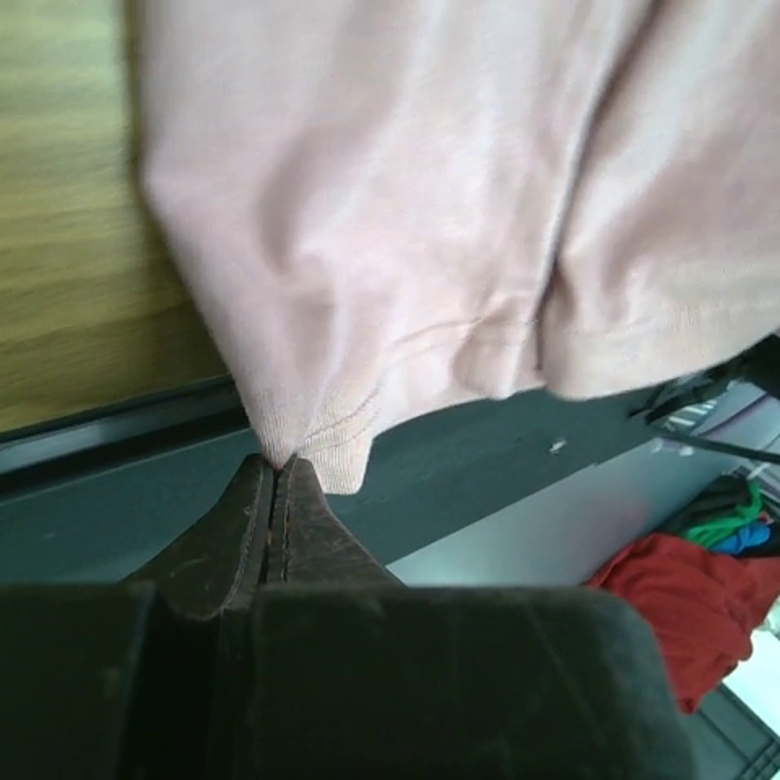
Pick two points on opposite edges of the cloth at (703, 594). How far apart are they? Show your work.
Physical size ≈ 14.6 cm
Edge pixels: (646, 536), (750, 643)
Apparent size = √((750 − 646)² + (643 − 536)²) = 149 px
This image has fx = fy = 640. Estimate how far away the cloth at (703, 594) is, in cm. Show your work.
Depth = focal length × physical size / apparent size = 640 × 14.6 / 149 = 62.7 cm
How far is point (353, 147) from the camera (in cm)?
13.9
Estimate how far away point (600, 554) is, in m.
0.570
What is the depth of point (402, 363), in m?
0.191
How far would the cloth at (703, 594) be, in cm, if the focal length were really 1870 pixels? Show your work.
Depth = focal length × physical size / apparent size = 1870 × 14.6 / 149 = 183.2 cm
